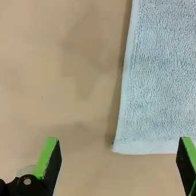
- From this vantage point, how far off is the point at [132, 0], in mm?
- That's 153 mm.
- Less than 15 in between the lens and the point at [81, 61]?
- Yes.
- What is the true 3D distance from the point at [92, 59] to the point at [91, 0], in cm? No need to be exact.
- approx 5 cm
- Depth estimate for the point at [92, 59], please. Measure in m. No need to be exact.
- The camera is 0.17 m from the point at [92, 59].
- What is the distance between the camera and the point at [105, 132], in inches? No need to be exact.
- Around 8 in.
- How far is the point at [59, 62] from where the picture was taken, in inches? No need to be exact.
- Looks like 7 in.
